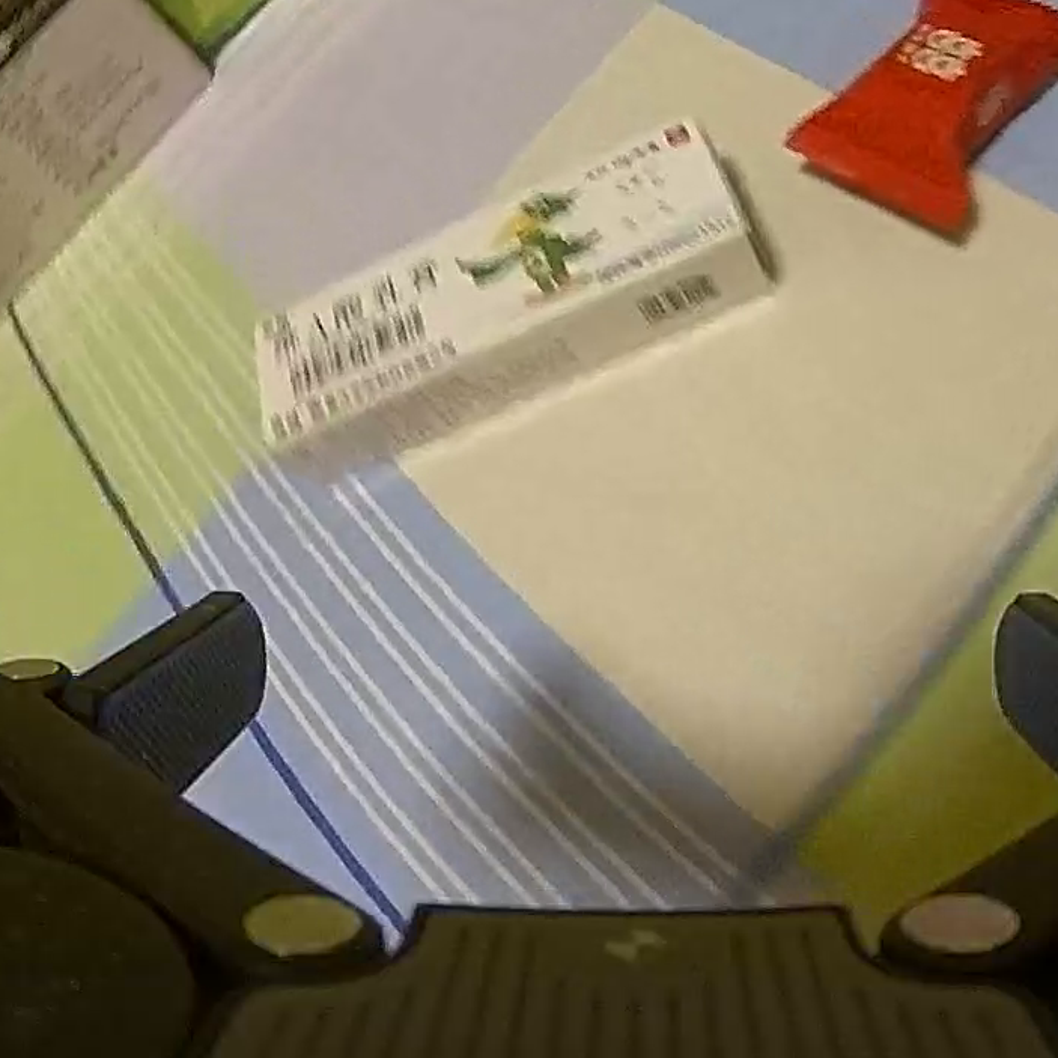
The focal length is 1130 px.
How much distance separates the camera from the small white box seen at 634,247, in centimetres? 23 centimetres
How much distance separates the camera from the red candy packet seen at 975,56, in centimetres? 23 centimetres
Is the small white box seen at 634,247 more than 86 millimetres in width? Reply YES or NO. NO
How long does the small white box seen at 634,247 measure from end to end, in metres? 0.11 metres
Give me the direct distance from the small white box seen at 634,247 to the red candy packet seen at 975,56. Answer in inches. 3 inches
